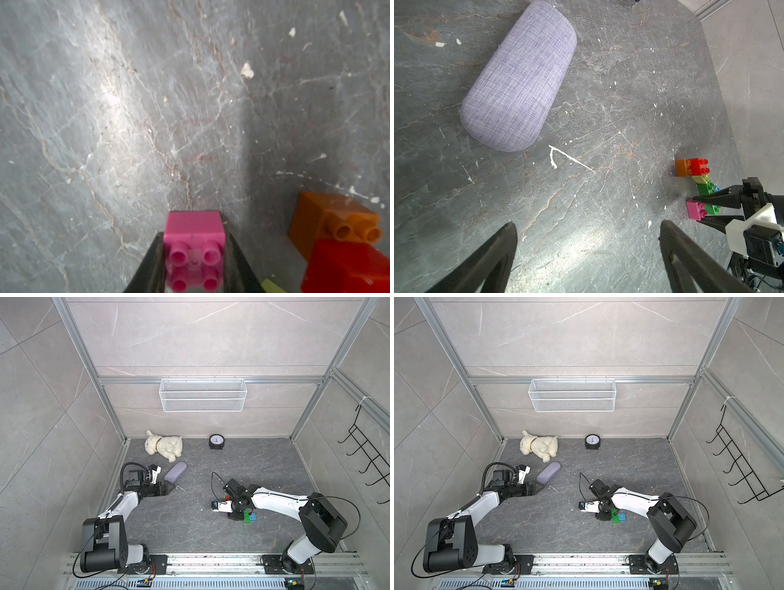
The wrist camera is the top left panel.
Find the real distance, not the image one, between the joined orange brick at column 326, row 215 and the point at column 178, row 161. A rough figure will do. Use a full sentence. -> The straight-line distance between the joined orange brick at column 326, row 215 and the point at column 178, row 161 is 82 millimeters.
The joined orange brick at column 326, row 215 — depth? A rough figure will do. Use a full sentence. -> In camera coordinates, the joined orange brick at column 326, row 215 has a depth of 83 millimeters.
Say the depth of the pink brick at column 195, row 225. A rough figure will do. Use a full sentence. -> From the look of it, the pink brick at column 195, row 225 is 89 millimeters from the camera.
Is the camera more than 41 millimeters away from the point at column 387, row 65? -> yep
What's the spatial distance between the pink brick at column 195, row 225 and the point at column 230, row 75? A rough figure will do. Use a full sentence. -> The segment joining the pink brick at column 195, row 225 and the point at column 230, row 75 has a length of 77 millimeters.
